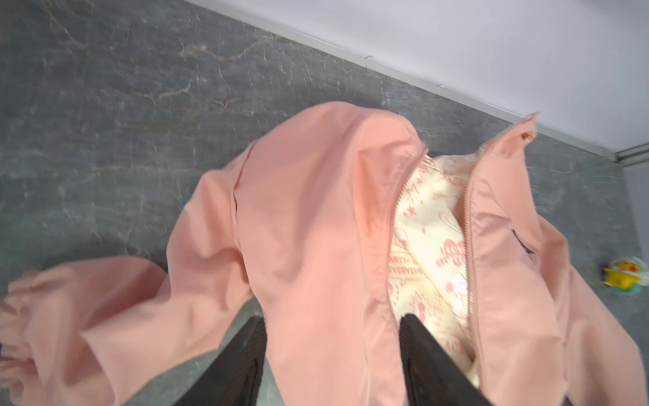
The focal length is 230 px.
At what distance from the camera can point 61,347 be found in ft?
0.574

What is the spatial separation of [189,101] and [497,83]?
0.512m

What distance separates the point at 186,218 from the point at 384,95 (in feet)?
1.079

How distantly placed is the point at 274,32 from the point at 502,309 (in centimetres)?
47.0

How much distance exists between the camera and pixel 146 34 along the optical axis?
292 millimetres

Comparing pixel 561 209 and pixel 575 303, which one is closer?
pixel 575 303

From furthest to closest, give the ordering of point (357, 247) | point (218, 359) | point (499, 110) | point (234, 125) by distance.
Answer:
point (499, 110), point (234, 125), point (357, 247), point (218, 359)

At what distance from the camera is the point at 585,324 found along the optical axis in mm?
301

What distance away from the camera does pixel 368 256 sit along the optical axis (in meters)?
0.239

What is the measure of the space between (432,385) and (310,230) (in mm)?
146

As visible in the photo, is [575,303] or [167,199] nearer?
[167,199]

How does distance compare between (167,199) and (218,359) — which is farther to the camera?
(167,199)

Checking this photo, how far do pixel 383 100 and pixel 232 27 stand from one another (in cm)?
24.6

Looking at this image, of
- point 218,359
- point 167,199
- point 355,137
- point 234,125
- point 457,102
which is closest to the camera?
point 218,359

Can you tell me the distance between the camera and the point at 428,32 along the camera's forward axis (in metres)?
0.353

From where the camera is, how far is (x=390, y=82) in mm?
383

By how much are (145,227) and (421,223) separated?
317mm

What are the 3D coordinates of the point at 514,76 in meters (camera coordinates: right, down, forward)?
(0.330, -0.203, 0.405)

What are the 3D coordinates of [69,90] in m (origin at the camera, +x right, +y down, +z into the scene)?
(-0.291, -0.113, 0.256)

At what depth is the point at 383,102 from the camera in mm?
372

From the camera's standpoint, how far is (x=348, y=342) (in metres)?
0.194

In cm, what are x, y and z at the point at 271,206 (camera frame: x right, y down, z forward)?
(-5.4, 0.6, 21.5)

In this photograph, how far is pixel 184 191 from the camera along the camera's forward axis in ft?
0.870
